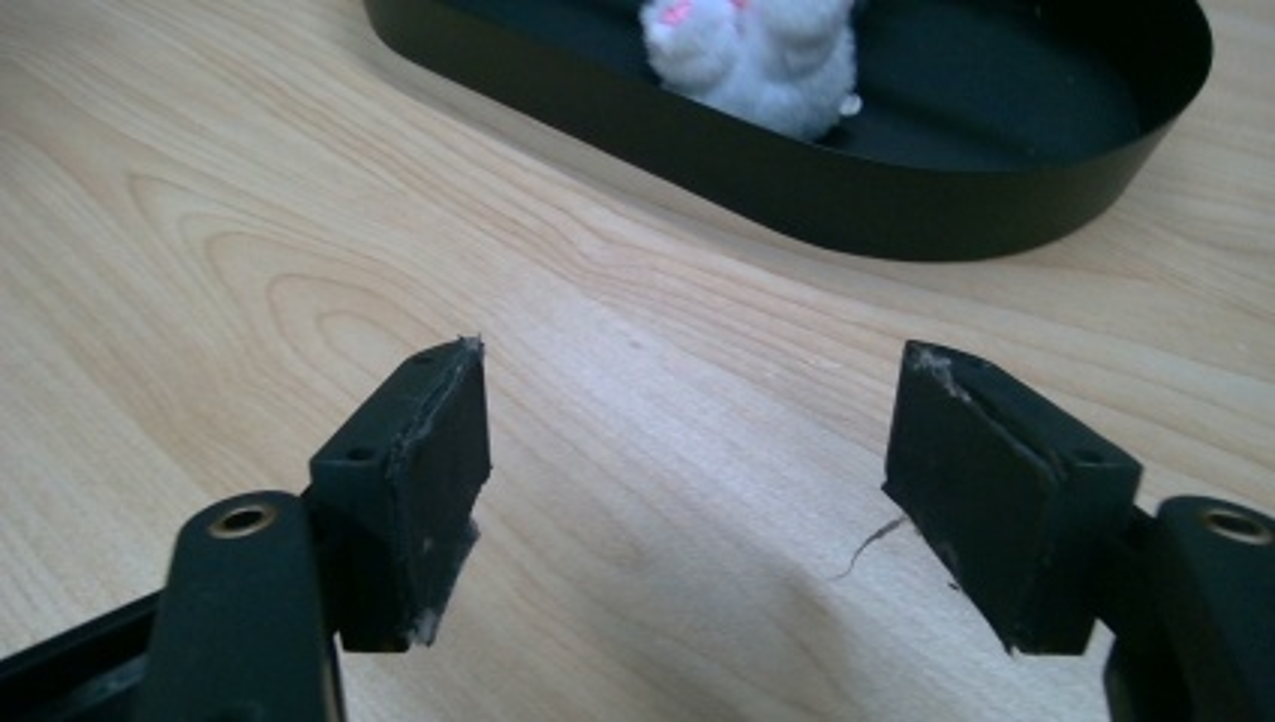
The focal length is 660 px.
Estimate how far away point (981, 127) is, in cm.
20.1
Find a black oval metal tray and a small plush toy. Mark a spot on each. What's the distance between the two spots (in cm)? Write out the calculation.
Black oval metal tray: at (1023, 94), depth ~ 20.9 cm
Small plush toy: at (756, 55), depth ~ 16.2 cm
Offset across the image ~ 9.6 cm
Depth offset = 20.9 - 16.2 = 4.7 cm
Straight-line distance = sqrt(offset across the image**2 + depth offset**2) = sqrt(9.6**2 + 4.7**2) = 10.7 cm
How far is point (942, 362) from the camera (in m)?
0.09
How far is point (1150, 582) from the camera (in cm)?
6.1
